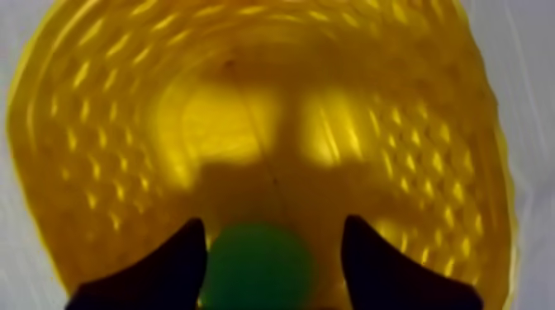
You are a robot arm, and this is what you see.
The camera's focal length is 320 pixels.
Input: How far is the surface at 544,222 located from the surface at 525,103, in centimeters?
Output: 10.7 centimeters
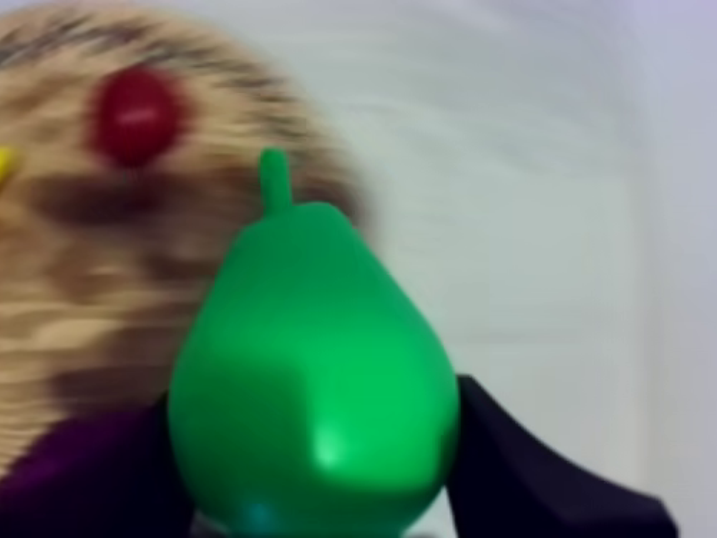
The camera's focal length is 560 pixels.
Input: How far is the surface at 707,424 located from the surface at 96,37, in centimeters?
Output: 48.1 centimeters
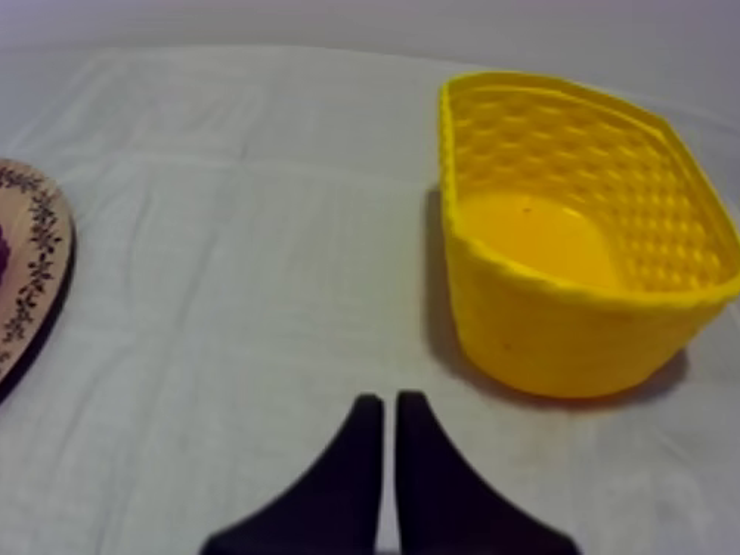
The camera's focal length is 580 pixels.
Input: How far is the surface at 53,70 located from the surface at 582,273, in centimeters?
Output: 58.5 centimeters
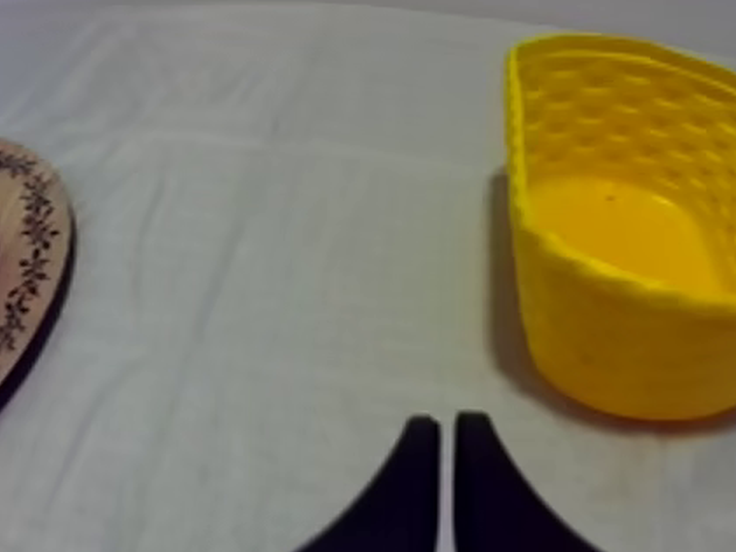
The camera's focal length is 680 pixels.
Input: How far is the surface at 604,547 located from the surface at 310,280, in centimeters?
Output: 20.2 centimeters
